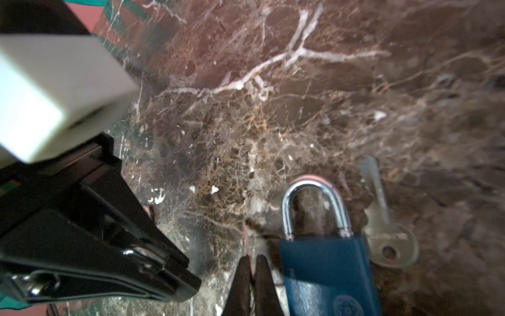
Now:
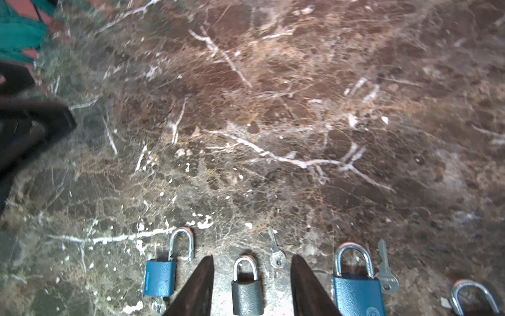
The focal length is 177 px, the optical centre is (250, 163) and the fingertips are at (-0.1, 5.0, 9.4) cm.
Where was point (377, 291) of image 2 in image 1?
[358, 262]
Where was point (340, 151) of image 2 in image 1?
[284, 36]
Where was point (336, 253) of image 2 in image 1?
[282, 201]
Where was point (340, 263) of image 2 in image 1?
[289, 216]
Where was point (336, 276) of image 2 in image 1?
[286, 239]
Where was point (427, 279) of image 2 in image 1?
[501, 224]
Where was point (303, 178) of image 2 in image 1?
[241, 103]
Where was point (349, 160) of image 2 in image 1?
[298, 42]
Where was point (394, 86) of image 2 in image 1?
out of view
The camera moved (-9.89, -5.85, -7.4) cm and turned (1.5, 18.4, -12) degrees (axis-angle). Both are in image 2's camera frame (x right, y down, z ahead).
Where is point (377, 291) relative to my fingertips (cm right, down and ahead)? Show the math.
Same point in image 1: (358, 262)
Lens distortion: small
With the camera's turn undone = (358, 262) rotated by (-1.5, -18.4, 12) degrees = (272, 270)
Shift in x = 272 - 377 = -105 px
Pixels from centre = 272 - 250 = 22 px
Depth = (focal length · move right - pixels from centre · move ahead) / shift = (177 · (-9.89) - 22 · (-7.4)) / (-105) = (-1750.53 - (-162.8)) / (-105) = -1587.73 / (-105) = 15.1 cm
Right of the camera ≈ 10.9 cm
Down from the camera ≈ 10.2 cm
Offset = (right, down, depth) - fingertips = (10.9, 10.2, 15.1) - (-0.1, 5.0, 9.4) = (11.0, 5.2, 5.7) cm
Between the fingers? no
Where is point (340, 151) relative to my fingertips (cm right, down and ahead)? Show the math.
Same point in image 1: (284, 36)
Lens distortion: small
With the camera's turn undone = (284, 36) rotated by (-1.5, -18.4, 12) degrees = (251, 50)
Shift in y = 50 - 151 = -101 px
Pixels from centre = 50 - 163 = -113 px
Depth = (focal length · move down - pixels from centre · move ahead) / shift = (177 · (-5.85) - (-113) · (-7.4)) / (-101) = (-1035.45 - 836.2) / (-101) = -1871.65 / (-101) = 18.5 cm
Right of the camera = (x - centre x) · depth / focal length = (340 - 250) · 18.5 / 177 = 9.4 cm
Down from the camera = (y - centre y) · depth / focal length = (151 - 163) · 18.5 / 177 = -1.3 cm
Offset = (right, down, depth) - fingertips = (9.4, -1.3, 18.5) - (-0.1, 5.0, 9.4) = (9.5, -6.3, 9.1) cm
Between the fingers? no
